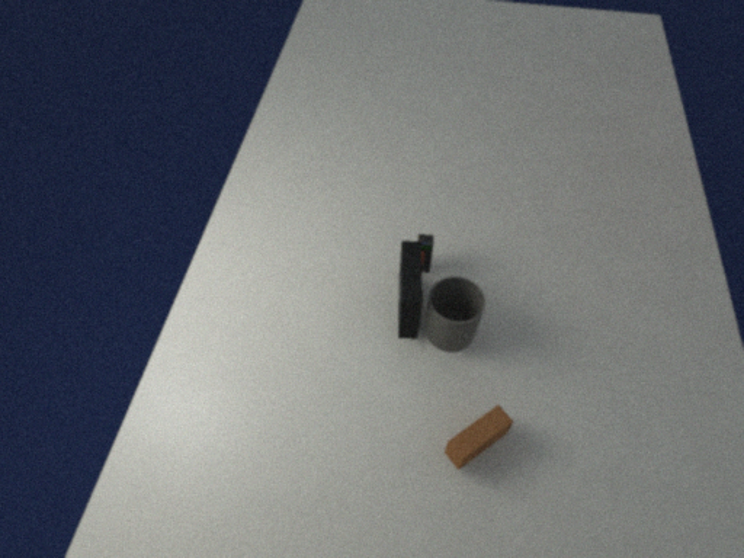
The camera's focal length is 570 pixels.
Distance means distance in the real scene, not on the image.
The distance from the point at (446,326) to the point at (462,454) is 21.1 centimeters.
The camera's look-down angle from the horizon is 54 deg.
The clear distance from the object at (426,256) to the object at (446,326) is 8.8 centimeters.
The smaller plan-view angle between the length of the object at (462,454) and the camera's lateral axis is 35 deg.
